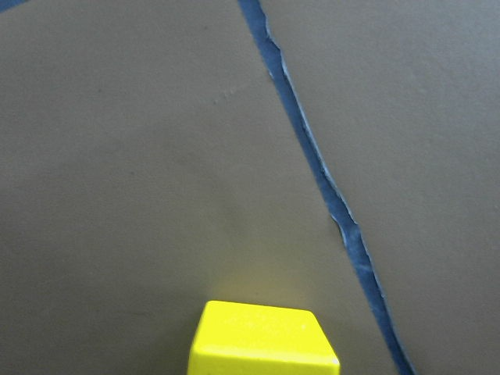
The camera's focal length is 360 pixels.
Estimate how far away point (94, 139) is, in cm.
16.7
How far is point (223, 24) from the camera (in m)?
0.169
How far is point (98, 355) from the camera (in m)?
0.167
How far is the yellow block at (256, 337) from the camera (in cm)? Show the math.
Real size: about 5.1 cm
Endpoints: (194, 337), (326, 337)
Size in pixels = 326 - 194 = 132 px
Depth = focal length * real size / size in pixels = 360 * 5.1 / 132 = 13.9 cm
